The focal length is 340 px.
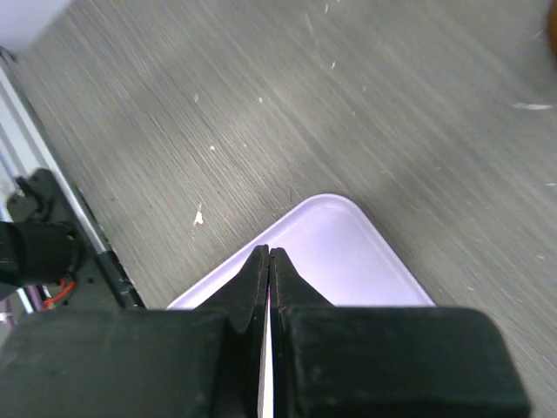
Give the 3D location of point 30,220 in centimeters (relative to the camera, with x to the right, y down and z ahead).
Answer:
(-27.2, 0.9, 37.7)

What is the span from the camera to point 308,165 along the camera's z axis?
30.5cm

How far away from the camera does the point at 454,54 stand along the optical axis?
0.28 m

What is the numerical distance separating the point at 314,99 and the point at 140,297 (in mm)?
259

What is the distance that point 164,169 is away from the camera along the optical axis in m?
0.35

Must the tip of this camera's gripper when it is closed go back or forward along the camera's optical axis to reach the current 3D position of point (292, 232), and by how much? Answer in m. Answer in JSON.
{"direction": "forward", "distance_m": 0.152}

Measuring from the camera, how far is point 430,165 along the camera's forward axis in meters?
0.28

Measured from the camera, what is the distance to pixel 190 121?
1.131 ft

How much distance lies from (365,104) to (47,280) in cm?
34.6

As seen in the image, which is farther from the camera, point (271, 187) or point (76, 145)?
point (76, 145)

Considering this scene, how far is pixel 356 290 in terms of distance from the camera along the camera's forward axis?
283 millimetres

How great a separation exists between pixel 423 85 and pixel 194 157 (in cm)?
21.7

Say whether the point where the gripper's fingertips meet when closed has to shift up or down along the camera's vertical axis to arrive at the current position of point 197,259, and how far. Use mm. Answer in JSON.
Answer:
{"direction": "down", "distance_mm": 27}

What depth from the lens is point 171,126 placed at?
35.1cm

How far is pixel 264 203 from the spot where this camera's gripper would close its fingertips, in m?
0.17

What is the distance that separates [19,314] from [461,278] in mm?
450

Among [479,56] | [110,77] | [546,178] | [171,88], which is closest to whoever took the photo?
[546,178]

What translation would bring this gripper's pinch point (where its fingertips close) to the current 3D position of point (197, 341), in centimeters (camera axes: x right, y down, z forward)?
(-0.7, -0.3, -10.9)

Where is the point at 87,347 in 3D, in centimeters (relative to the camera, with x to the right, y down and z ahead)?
(-1.8, 1.3, 3.3)

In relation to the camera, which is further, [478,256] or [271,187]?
[271,187]

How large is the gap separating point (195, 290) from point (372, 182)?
0.19m

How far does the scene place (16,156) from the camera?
15.80 inches

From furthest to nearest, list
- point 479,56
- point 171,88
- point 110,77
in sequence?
point 110,77 > point 171,88 > point 479,56

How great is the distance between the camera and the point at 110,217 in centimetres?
36.4

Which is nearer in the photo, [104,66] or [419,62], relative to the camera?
[419,62]

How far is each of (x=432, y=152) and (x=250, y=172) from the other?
15.8 cm

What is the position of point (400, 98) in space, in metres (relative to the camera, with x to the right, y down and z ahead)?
(0.107, -0.096, 0.287)
